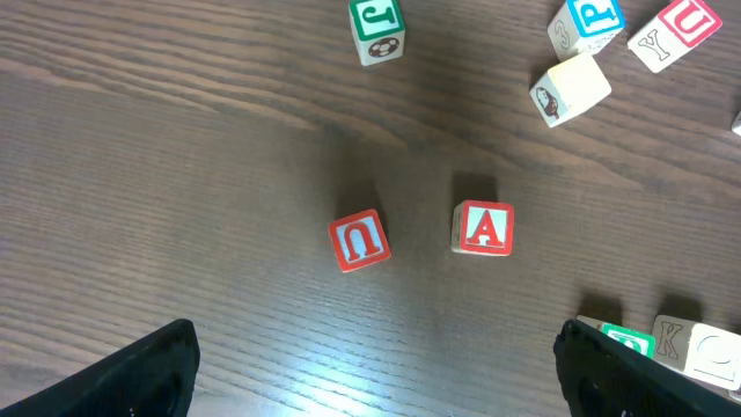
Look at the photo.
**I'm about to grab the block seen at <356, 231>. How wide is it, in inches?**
About 1.2 in across.

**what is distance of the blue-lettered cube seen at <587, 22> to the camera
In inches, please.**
I'd say 9.1 in.

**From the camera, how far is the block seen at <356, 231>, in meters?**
0.219 m from the camera.

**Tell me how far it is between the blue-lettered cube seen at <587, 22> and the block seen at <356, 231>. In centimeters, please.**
About 19.4 cm apart.

